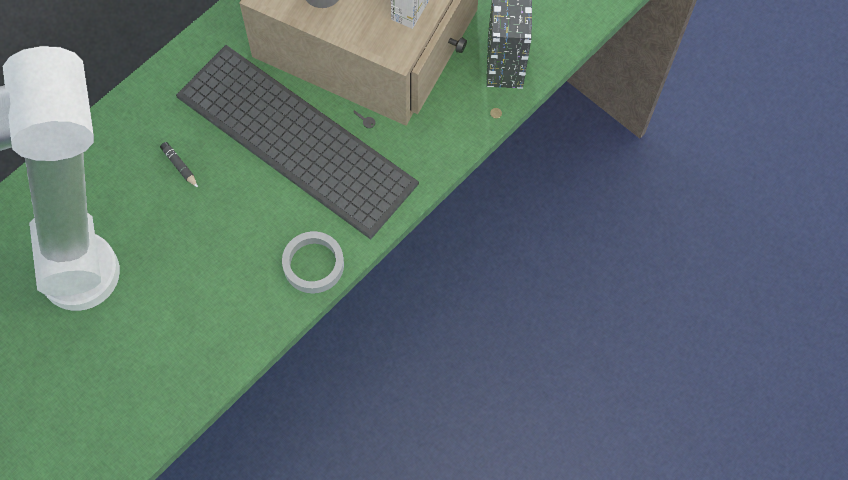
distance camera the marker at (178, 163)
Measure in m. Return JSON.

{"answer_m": 1.99}

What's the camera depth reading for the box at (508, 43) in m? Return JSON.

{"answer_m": 1.94}

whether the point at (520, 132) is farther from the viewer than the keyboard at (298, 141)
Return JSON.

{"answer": true}

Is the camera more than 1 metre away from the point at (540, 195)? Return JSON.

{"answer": true}

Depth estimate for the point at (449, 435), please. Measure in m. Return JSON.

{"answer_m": 2.67}

